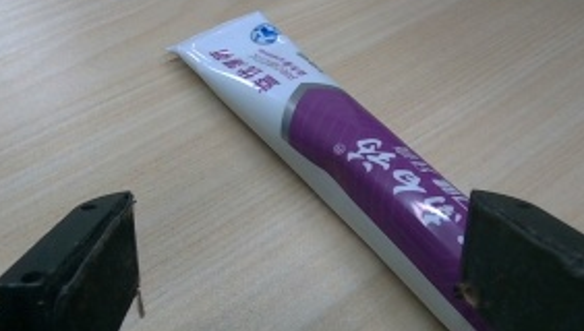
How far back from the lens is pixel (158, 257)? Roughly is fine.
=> 135 millimetres
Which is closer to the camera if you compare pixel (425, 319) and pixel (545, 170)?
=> pixel (425, 319)
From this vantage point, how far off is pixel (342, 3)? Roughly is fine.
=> 221 millimetres
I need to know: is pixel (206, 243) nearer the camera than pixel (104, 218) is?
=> nope
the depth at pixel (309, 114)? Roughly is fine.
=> 148 millimetres
